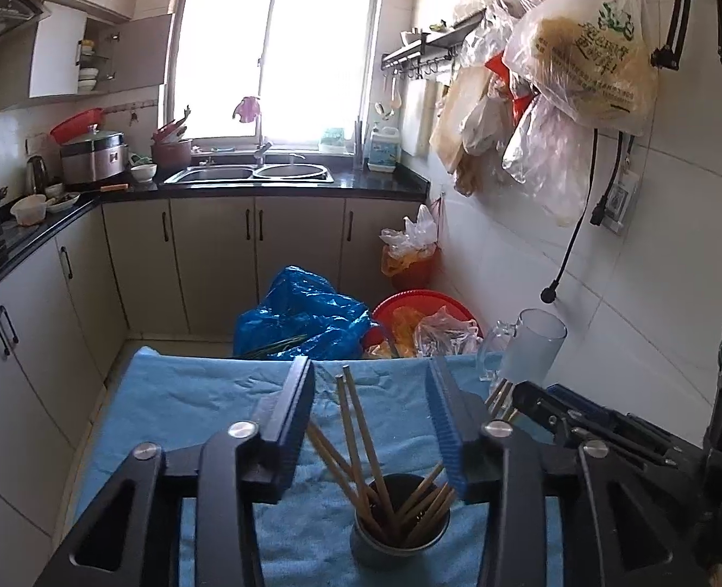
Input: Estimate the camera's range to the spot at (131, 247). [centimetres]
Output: 122.5
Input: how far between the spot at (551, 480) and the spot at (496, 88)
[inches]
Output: 32.7
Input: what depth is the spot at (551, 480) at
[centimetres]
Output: 6.8
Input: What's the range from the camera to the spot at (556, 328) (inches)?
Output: 17.4
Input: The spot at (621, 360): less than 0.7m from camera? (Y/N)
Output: Y
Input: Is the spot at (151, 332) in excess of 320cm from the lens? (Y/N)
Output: N
